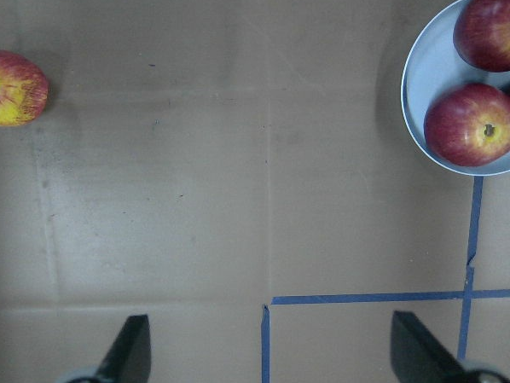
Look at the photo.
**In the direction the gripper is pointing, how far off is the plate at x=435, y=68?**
Approx. 25.8 centimetres.

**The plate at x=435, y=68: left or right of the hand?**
Right.

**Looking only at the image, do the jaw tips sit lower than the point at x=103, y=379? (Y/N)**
N.

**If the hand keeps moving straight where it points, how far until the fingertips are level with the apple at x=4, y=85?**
Approx. 20.4 centimetres.

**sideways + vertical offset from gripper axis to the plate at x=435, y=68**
Right: 18.9 centimetres, up: 14.9 centimetres.

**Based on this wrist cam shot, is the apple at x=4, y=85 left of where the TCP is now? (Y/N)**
Y.

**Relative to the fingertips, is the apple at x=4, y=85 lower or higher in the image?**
Higher.

